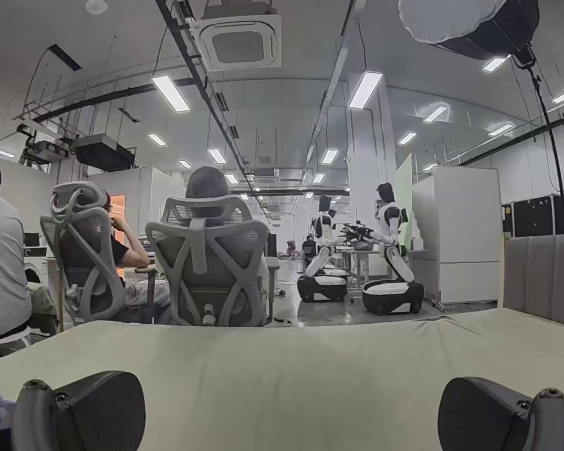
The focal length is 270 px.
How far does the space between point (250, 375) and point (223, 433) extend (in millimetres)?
242

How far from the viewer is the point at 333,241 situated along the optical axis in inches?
144.98

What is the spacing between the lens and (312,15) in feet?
12.910

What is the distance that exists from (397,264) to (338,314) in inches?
35.72

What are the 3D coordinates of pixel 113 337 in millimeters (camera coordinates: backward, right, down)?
(-818, -635, 400)

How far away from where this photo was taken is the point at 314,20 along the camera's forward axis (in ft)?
13.242

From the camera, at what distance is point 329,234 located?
3736 millimetres

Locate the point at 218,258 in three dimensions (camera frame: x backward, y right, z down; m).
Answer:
(-1.059, -0.258, 0.132)

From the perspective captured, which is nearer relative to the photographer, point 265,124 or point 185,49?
point 185,49

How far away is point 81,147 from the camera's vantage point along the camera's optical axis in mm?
5186

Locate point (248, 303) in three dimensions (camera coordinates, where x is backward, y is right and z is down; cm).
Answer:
(-121.6, -15.7, 36.2)

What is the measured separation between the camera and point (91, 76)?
4511 millimetres

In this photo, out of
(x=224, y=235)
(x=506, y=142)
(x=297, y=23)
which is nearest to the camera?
(x=224, y=235)

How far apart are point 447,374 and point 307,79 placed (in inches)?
267.00

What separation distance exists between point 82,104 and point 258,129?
191.28 inches

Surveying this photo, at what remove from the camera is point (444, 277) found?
2822mm

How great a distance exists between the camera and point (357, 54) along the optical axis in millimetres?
4961

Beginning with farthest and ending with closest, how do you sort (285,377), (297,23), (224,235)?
1. (297,23)
2. (224,235)
3. (285,377)

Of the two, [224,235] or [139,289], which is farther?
[139,289]

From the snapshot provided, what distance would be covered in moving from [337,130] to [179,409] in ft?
24.273

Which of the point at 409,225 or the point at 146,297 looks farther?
the point at 409,225

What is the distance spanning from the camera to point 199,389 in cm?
51.4

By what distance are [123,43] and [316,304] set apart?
5.935m
